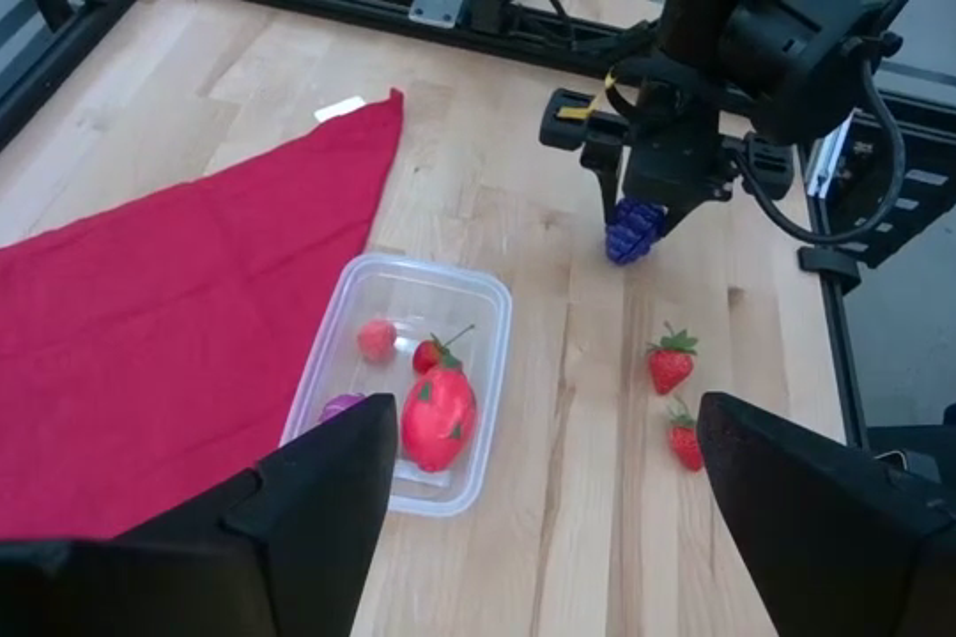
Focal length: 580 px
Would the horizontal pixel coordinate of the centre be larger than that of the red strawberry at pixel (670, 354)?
no

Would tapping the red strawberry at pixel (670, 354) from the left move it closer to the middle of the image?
no

